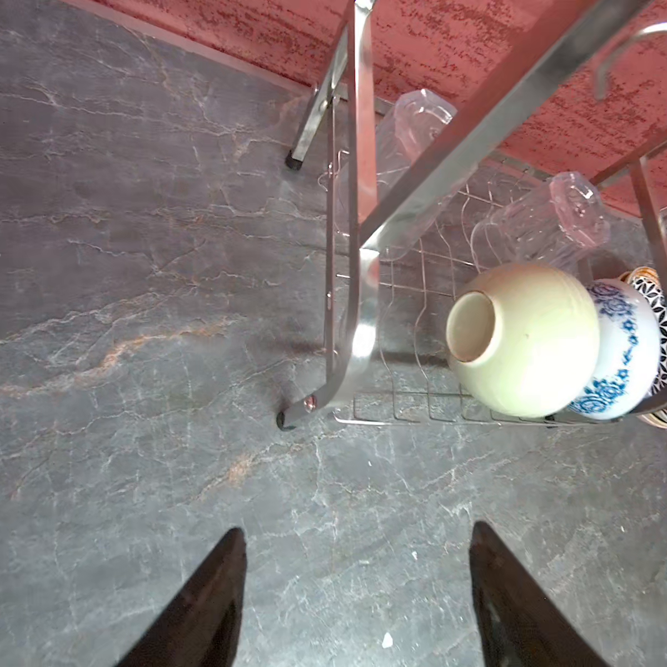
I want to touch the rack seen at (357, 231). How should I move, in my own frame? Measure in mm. 2 mm to the right, 45 mm up, 127 mm forward.
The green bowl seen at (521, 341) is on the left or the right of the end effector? Right.
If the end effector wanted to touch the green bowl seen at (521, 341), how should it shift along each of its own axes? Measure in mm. 111 mm to the right, 29 mm down, 157 mm forward.
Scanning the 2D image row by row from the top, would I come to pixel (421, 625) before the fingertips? No.
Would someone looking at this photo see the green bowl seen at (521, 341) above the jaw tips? Yes.
